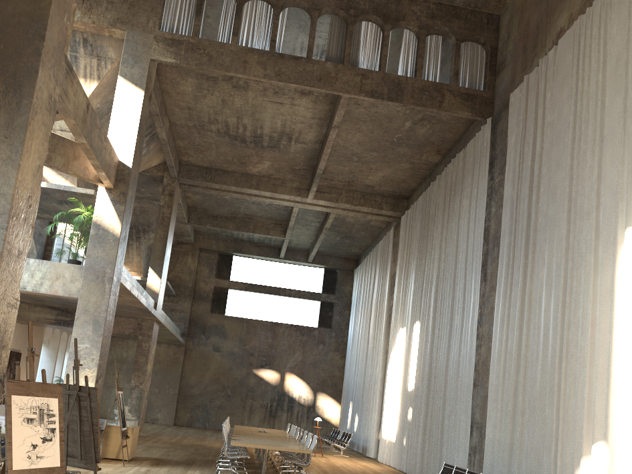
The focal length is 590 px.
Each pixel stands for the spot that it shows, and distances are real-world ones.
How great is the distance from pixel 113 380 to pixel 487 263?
20376mm

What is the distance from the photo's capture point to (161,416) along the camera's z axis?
88.6 ft

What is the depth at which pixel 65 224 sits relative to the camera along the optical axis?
74.9 ft

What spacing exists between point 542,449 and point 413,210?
1160 centimetres

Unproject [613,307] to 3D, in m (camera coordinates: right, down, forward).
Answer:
(4.05, 0.95, 7.91)

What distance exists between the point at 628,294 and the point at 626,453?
2053 millimetres

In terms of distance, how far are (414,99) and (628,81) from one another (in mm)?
6015

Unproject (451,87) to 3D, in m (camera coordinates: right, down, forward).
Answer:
(3.22, -3.50, 14.53)

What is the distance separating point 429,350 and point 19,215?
11694 millimetres

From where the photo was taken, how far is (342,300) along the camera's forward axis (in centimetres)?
2996

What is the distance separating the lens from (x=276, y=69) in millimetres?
14061

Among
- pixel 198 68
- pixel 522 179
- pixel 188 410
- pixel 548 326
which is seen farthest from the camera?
pixel 188 410

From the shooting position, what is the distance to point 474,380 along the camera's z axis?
1261cm

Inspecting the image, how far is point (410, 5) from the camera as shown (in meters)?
15.0

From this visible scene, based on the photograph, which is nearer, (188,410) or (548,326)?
(548,326)

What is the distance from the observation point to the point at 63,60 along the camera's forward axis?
665cm

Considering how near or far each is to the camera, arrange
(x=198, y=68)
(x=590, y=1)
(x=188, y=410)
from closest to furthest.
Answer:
(x=590, y=1), (x=198, y=68), (x=188, y=410)

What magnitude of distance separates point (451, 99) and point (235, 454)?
956cm

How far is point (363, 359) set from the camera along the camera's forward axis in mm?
24031

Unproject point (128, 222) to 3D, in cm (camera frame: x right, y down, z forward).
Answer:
(-414, -29, 1321)

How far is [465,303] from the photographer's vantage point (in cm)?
1368

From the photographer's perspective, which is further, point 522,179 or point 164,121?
point 164,121

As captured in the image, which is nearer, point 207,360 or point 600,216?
point 600,216
